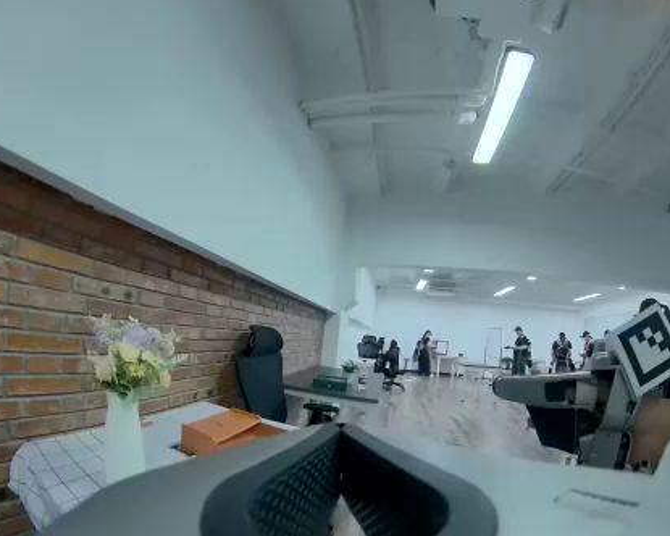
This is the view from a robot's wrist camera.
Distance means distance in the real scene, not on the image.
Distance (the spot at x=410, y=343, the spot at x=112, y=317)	6.0 m.
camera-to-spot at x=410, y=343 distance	5.7 m.
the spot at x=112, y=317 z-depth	0.6 m.
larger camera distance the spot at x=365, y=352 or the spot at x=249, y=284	The spot at x=365, y=352.
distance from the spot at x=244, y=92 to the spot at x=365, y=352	5.0 m.
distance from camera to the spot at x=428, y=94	1.5 m.
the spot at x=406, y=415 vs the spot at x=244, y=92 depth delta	2.2 m.
